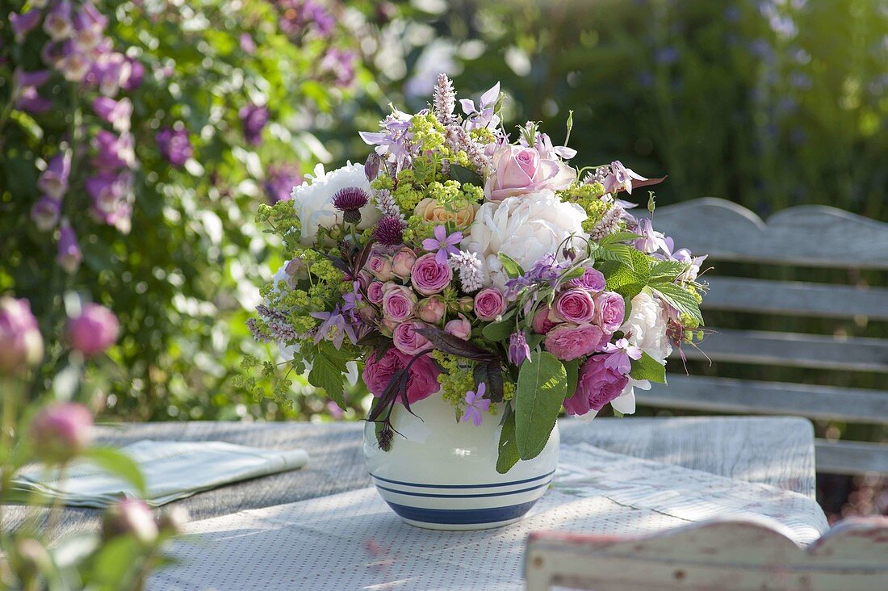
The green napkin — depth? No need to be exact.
1.6m

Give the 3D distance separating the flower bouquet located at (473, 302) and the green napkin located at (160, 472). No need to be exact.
0.5m

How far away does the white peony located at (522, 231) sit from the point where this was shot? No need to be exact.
1.3m

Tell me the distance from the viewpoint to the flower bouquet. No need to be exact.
1.3m

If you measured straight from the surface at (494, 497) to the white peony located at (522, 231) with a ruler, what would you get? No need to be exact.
0.3m

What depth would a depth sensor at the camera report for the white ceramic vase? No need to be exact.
1.4m

